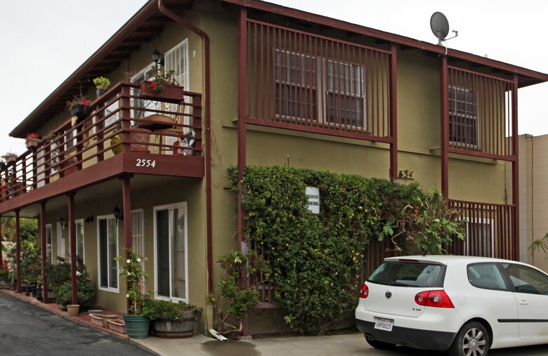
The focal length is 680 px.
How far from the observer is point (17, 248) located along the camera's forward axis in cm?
1959

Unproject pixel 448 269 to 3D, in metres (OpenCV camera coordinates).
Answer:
(2.34, 1.22, 9.14)

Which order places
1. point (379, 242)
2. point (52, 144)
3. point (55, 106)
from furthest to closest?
point (55, 106) > point (52, 144) > point (379, 242)

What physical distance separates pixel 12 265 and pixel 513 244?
623 inches

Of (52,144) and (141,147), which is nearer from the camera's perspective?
(141,147)

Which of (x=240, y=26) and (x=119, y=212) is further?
(x=119, y=212)

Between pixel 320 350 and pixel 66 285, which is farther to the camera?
pixel 66 285

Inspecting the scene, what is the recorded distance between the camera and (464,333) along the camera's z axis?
8897 millimetres

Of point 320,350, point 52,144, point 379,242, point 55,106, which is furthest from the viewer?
point 55,106

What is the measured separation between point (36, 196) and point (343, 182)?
808 centimetres

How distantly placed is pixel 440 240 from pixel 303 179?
9.67 feet

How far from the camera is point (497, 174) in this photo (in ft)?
52.2

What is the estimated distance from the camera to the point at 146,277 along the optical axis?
1130 centimetres

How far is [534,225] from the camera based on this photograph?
15.6 m

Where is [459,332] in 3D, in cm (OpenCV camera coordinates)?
(239, 199, 884)

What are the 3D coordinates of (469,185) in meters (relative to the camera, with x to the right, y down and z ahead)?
(4.39, 0.17, 15.25)

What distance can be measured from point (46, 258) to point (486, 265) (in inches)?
478

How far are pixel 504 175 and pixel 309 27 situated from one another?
21.3 ft

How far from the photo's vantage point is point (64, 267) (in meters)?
16.1

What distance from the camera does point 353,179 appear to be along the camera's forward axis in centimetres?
1241

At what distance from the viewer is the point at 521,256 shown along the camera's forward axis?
1587cm

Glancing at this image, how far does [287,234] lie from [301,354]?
216cm

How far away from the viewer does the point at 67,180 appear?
45.4ft
